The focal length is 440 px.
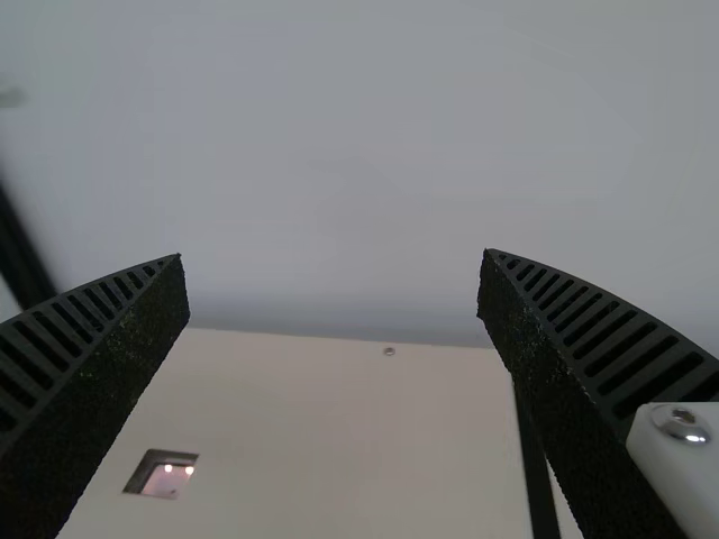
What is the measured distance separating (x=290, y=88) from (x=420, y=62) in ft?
0.465

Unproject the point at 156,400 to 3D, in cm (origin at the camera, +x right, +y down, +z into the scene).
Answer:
(-24.7, 15.9, 53.2)

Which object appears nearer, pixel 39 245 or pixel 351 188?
pixel 351 188

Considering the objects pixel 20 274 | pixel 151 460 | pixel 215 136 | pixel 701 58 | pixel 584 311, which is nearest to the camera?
pixel 584 311

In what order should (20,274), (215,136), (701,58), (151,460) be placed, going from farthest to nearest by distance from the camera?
(20,274) > (215,136) > (151,460) > (701,58)

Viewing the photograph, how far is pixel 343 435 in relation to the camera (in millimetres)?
476

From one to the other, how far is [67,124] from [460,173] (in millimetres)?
491

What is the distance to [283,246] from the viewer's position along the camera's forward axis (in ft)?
1.955

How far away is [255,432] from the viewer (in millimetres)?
485

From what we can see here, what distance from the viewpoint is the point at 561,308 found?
9.1cm

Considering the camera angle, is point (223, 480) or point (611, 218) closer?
point (223, 480)

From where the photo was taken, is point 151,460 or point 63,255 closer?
point 151,460

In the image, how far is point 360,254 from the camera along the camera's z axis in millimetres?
582

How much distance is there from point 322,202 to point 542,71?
0.913ft

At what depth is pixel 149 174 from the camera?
571 millimetres

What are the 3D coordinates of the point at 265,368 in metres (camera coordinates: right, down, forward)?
(-0.121, 0.128, 0.566)

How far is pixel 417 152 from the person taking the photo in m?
0.494

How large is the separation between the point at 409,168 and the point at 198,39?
0.266 m

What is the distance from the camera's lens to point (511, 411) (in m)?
0.489

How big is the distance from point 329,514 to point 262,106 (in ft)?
1.407

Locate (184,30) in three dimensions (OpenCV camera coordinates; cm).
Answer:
(-18.6, -25.2, 46.3)

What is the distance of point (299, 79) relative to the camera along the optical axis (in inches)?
18.51

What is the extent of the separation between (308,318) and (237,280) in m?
0.116
